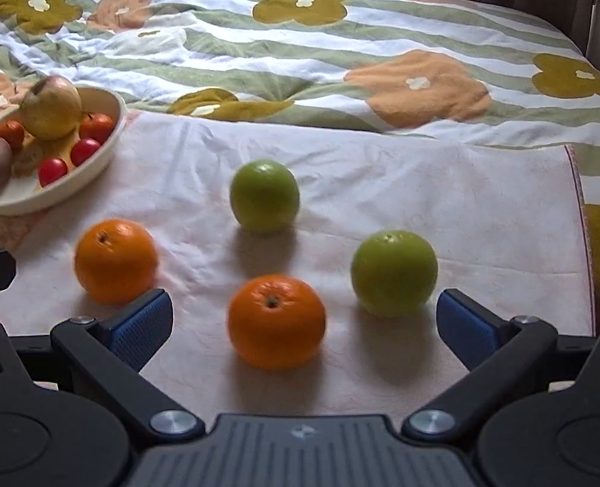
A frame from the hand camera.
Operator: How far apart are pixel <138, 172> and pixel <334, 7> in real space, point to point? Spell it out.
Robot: Eighty-eight centimetres
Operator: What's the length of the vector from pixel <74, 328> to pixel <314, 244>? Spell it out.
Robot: Twenty-five centimetres
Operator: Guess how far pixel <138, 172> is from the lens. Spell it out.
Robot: Thirty-nine centimetres
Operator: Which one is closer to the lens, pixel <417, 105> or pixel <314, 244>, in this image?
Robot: Pixel <314, 244>
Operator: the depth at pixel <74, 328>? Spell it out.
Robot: Nine centimetres
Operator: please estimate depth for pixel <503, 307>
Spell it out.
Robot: Twenty-eight centimetres
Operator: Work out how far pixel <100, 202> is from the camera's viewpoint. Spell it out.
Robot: Thirty-six centimetres
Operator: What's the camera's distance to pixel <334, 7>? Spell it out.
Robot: One hundred three centimetres
